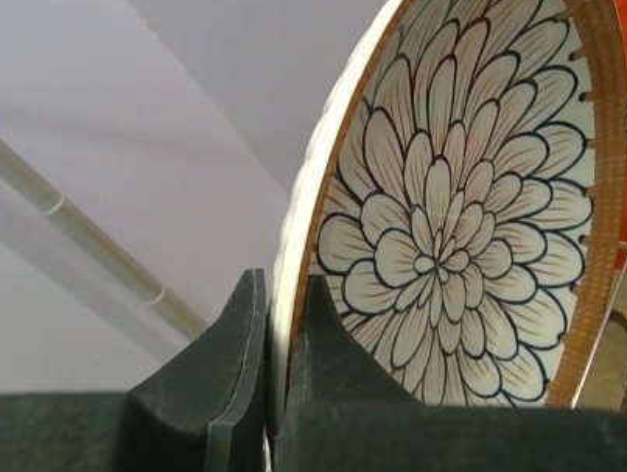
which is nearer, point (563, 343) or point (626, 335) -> Point (563, 343).
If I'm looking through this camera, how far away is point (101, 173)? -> Approximately 60.1 centimeters.
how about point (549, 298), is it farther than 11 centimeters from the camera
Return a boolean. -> True
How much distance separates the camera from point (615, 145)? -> Approximately 23.5 centimeters.
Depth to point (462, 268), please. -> Approximately 22.0 centimeters.
